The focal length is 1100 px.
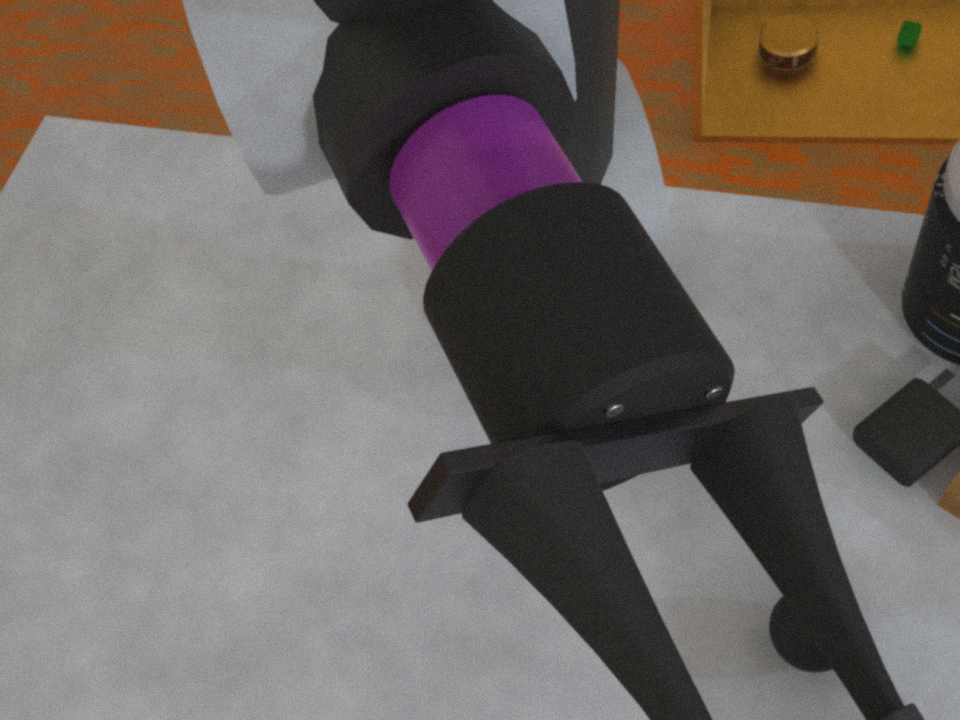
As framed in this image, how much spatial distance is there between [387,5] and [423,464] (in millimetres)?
385

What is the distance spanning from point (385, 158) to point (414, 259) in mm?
415

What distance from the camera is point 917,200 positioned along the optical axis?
150.2 cm

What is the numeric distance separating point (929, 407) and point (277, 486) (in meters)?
0.379

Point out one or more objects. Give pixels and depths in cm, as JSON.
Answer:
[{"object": "plug", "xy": [911, 430], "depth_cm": 60.0}]

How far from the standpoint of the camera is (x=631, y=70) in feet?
5.589

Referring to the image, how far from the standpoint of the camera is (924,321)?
0.625 metres

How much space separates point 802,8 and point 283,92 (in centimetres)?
153.8

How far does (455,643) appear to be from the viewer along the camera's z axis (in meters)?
0.605

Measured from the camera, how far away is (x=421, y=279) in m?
0.730

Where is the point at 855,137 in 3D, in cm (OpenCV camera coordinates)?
(52.9, -31.3, 155.5)

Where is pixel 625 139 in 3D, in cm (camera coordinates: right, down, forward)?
(6.8, -10.3, 51.8)

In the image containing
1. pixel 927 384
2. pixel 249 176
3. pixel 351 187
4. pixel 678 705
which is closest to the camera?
pixel 678 705

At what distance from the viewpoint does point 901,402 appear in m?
0.609

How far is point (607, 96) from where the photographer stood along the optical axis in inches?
17.60

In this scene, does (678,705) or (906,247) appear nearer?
(678,705)

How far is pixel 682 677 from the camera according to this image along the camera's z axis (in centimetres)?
23.8
